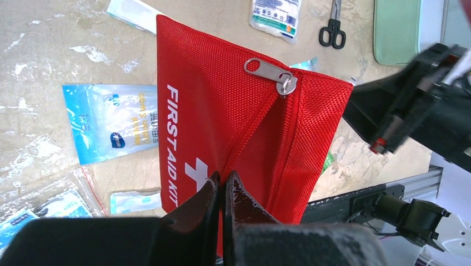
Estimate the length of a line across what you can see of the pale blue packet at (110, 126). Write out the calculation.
True size ≈ 9.1 cm
Edges: (109, 84), (112, 158)
Apparent size = sqrt((112 - 109)^2 + (158 - 84)^2) = 74 px
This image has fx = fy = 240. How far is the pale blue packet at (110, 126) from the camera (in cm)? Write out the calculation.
Depth = focal length * true size / apparent size = 240 * 9.1 / 74 = 29.5 cm
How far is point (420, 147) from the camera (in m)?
0.643
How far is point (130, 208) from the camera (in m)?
0.324
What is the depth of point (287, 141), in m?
0.118
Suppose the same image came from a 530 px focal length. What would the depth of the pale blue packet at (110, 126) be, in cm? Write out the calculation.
Depth = focal length * true size / apparent size = 530 * 9.1 / 74 = 65.2 cm
